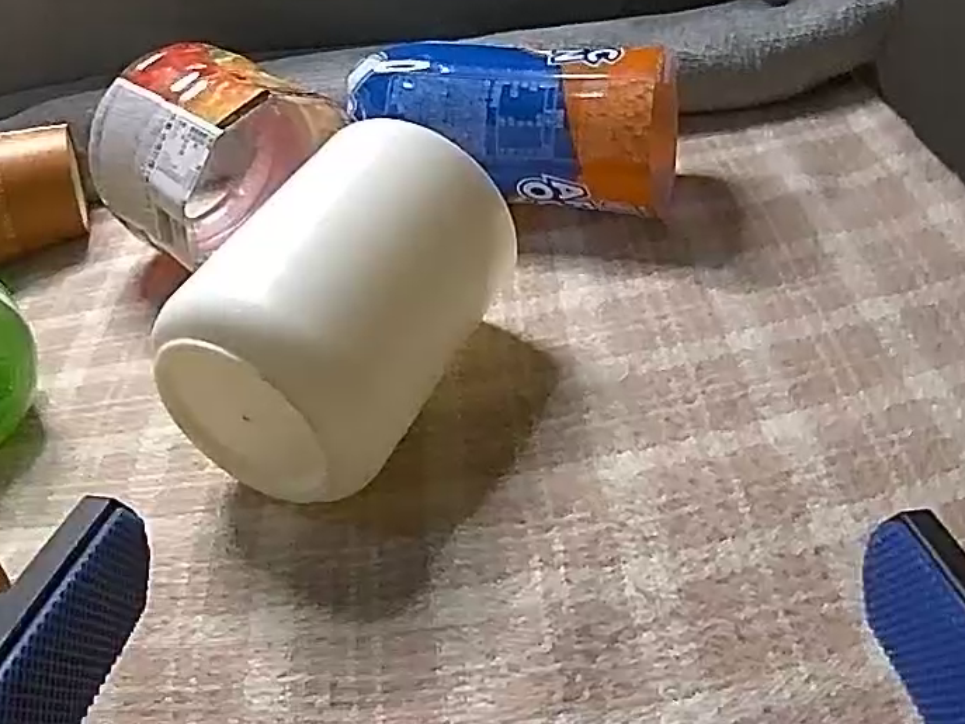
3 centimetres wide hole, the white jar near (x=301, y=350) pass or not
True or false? False.
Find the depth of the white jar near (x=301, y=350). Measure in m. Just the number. 0.196
